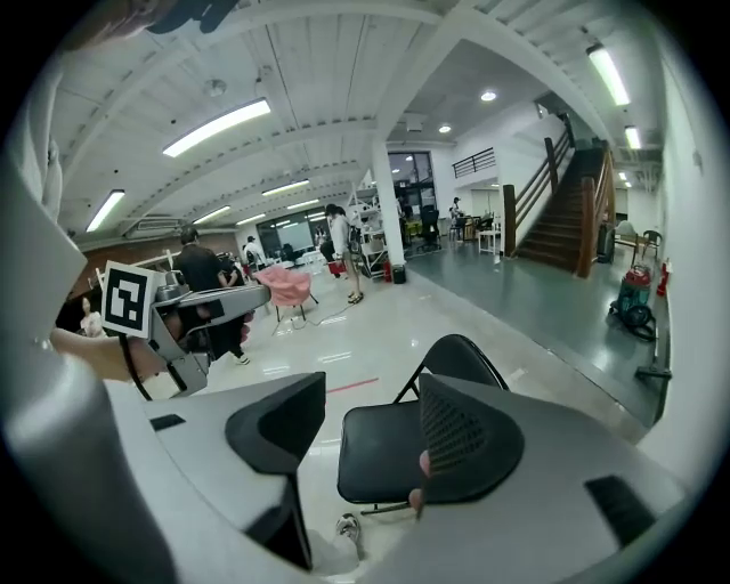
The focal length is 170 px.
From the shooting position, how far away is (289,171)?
322.4 cm

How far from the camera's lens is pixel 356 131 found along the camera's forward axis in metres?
2.166

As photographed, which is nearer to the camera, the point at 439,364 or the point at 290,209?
the point at 439,364

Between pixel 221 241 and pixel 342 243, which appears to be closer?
pixel 342 243

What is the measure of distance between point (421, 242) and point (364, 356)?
464.1cm

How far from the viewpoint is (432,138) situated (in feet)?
11.693

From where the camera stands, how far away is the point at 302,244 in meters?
4.714

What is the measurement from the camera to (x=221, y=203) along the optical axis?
3.503 metres

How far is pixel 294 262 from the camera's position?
15.503ft

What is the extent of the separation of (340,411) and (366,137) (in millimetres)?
4169

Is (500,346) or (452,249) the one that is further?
(452,249)

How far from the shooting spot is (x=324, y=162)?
3529 mm

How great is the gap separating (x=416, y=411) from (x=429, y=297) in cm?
200.3

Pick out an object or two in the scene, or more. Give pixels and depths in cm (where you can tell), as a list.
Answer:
- staircase [565,222]
- seat [382,451]: 50.0 cm

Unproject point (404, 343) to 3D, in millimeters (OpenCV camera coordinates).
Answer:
(356, 522, 1657)

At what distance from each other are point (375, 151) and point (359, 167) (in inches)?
56.67

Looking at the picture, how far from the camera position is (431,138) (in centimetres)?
357.5

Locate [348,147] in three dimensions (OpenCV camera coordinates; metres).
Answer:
(-0.427, -3.057, 3.023)
